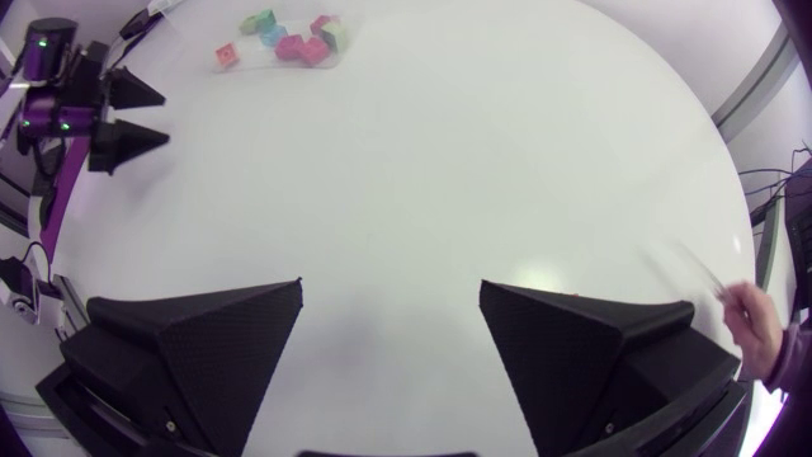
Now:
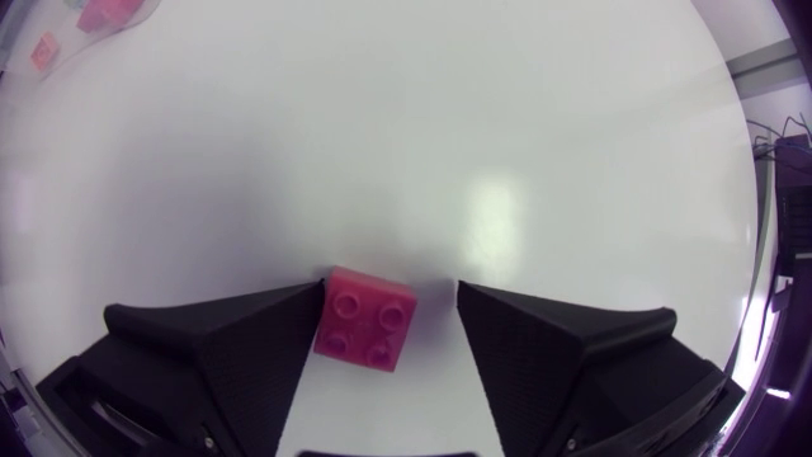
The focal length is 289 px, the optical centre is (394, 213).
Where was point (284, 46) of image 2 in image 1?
[418, 101]
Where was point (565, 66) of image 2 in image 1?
[545, 119]
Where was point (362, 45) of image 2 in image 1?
[452, 106]
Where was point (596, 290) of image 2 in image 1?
[567, 223]
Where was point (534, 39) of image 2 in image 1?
[529, 107]
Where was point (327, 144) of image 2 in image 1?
[436, 140]
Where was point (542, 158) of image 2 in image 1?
[529, 155]
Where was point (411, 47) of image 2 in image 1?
[472, 109]
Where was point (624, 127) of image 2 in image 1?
[582, 147]
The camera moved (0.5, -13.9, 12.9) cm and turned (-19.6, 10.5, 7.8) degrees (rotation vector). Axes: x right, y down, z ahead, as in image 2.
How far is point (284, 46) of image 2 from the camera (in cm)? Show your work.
In image 1: (418, 101)
Lens distortion: too large to triangulate
Depth: about 11.3 cm
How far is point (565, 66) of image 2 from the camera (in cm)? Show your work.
In image 1: (545, 119)
Lens distortion: too large to triangulate
Depth: about 12.5 cm
